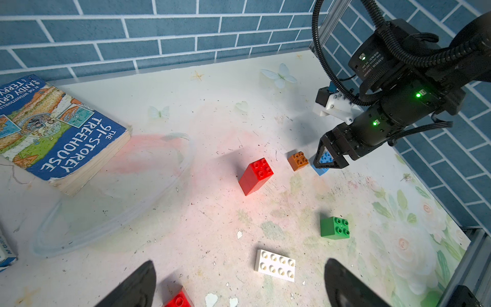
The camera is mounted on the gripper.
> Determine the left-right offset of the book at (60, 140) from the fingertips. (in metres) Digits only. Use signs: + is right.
-0.281
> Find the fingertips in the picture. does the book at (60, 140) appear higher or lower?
higher
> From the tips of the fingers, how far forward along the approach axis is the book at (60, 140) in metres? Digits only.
0.195
